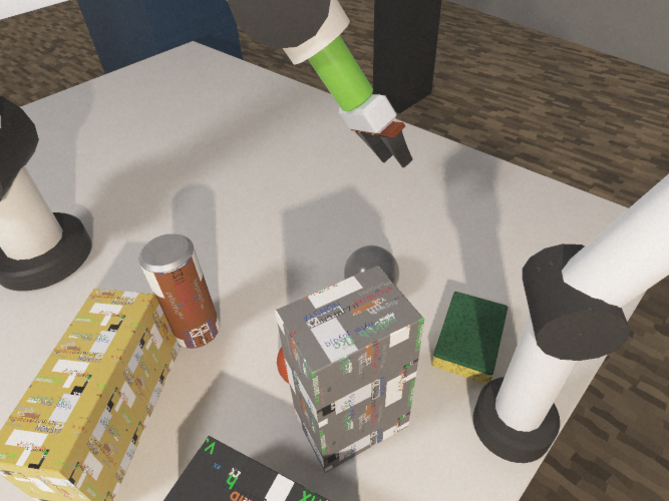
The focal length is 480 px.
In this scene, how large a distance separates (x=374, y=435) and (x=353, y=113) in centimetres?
33.5

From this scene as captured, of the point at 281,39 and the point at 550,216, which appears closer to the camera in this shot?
the point at 281,39

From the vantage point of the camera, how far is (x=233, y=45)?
237.1 cm

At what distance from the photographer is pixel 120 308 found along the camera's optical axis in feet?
1.494

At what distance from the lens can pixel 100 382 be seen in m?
0.398

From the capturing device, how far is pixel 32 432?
36.8 cm

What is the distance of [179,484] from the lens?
1.189 ft

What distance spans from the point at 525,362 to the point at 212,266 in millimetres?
409

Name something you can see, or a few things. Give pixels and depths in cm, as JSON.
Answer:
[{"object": "can", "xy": [181, 289], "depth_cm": 46.4}, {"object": "box", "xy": [351, 364], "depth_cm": 33.2}, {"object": "sponge", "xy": [470, 337], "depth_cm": 50.4}]

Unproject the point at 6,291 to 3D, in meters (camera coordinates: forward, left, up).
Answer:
(0.609, 0.427, -0.052)

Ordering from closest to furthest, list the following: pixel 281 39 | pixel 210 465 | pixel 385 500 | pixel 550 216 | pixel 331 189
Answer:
pixel 210 465 → pixel 385 500 → pixel 281 39 → pixel 550 216 → pixel 331 189

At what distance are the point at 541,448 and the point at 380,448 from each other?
0.457 feet

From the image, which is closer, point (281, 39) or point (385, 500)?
point (385, 500)

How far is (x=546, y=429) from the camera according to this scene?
42.1cm

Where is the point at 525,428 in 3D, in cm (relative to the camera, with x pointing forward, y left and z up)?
(41.6, -16.5, -15.4)

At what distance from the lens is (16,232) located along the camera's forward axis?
571mm

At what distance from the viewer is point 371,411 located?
0.398m

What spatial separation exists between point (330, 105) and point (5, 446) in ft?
2.485
